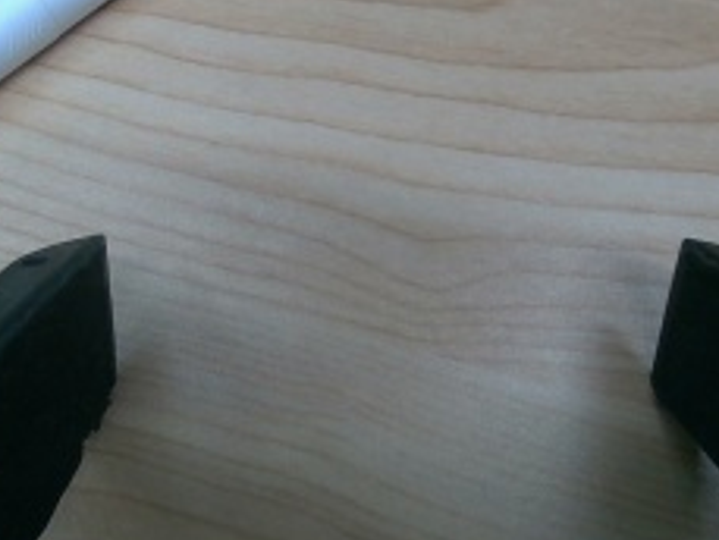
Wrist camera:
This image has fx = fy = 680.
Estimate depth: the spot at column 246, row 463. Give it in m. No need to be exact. Approx. 0.10m
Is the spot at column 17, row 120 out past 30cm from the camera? No
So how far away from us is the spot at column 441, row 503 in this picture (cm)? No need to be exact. Approx. 10cm
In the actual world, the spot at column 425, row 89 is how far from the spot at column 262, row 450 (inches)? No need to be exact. Approx. 3in
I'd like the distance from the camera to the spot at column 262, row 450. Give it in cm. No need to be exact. Approx. 10cm
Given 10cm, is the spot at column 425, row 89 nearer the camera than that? No
